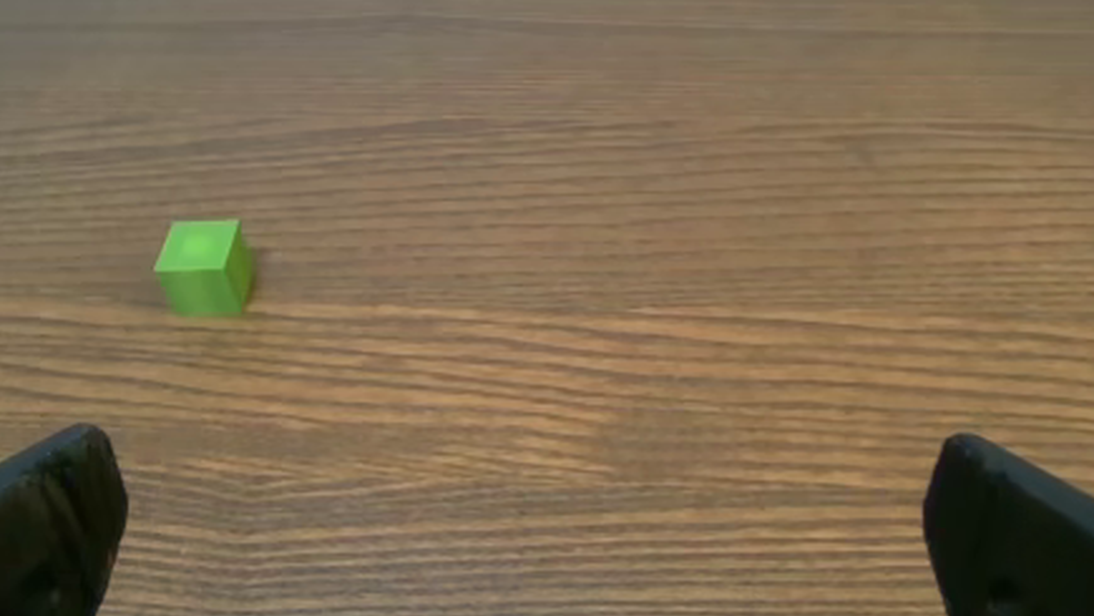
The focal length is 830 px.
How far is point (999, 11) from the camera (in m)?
0.48
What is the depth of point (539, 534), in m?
0.25
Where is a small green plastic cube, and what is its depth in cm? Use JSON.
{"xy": [207, 265], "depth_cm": 30.9}
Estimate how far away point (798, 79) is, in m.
0.43
